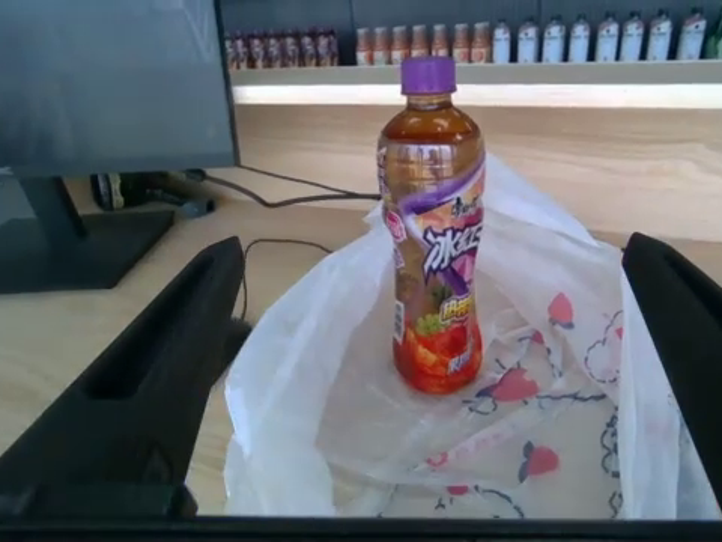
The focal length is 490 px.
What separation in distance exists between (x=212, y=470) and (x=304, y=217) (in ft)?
1.118

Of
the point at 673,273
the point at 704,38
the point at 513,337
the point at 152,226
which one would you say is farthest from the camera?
the point at 704,38

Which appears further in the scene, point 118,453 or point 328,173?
point 328,173

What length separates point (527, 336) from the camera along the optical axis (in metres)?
0.338

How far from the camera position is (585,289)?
31.5 cm

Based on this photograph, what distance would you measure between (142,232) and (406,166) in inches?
17.39

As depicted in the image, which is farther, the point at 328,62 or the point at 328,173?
the point at 328,62

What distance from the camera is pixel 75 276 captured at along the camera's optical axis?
524 mm

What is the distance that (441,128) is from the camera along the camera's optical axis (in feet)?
0.766

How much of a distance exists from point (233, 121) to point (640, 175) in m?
0.383

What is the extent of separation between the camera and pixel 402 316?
297mm

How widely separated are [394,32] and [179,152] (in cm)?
144.5

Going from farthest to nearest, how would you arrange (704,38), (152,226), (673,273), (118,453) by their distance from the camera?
(704,38) → (152,226) → (673,273) → (118,453)

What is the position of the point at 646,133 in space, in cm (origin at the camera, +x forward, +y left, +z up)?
(42.3, -26.0, 12.5)

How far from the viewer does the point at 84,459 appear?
6.8cm

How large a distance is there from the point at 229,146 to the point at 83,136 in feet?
0.444

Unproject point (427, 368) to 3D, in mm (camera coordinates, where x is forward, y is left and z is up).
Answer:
(299, -42, -60)

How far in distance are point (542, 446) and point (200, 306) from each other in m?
0.228

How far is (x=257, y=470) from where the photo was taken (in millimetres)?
221

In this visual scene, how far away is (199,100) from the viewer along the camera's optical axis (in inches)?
17.60

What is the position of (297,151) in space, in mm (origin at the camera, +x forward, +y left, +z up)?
(579, 72, 139)

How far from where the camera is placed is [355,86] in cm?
44.0

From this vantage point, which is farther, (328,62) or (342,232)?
(328,62)
